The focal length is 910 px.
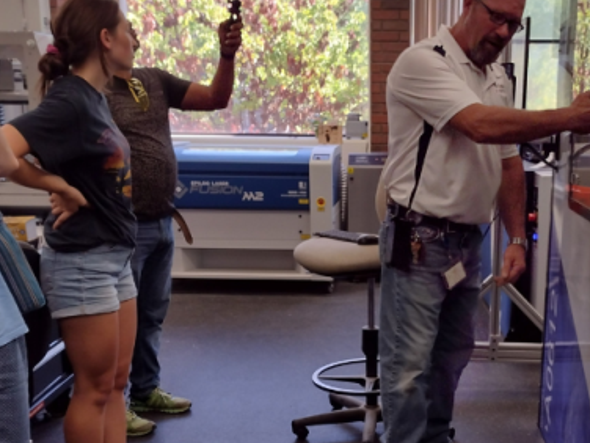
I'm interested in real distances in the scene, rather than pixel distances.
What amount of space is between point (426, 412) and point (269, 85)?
4714 mm

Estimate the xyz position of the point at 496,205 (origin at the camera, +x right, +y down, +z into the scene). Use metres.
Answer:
(0.61, -0.05, 2.75)

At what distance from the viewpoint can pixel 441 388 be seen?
2.72 metres

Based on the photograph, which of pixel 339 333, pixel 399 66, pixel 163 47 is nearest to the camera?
pixel 399 66

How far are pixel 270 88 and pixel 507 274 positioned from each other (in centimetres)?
461

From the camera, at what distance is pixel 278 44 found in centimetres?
695

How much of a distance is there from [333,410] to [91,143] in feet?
4.69

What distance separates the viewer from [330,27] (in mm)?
6824

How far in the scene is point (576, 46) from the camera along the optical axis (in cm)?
275

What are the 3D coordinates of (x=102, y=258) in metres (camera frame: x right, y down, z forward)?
(-0.47, 0.09, 2.31)

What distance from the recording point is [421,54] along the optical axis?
2.37 m

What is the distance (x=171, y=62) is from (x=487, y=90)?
15.7ft

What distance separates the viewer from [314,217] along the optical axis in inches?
206

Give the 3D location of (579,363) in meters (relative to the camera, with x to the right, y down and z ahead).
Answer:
(0.77, 0.38, 2.38)

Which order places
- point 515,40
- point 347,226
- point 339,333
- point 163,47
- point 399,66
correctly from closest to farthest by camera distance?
1. point 399,66
2. point 515,40
3. point 339,333
4. point 347,226
5. point 163,47

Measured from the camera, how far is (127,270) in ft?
7.99

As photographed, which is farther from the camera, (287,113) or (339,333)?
(287,113)

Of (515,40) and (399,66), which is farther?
(515,40)

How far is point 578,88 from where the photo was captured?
2709mm

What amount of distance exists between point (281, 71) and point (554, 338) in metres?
4.49

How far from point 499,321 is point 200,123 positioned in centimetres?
362

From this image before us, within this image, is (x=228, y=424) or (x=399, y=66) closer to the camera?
(x=399, y=66)

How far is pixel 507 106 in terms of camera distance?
252 cm
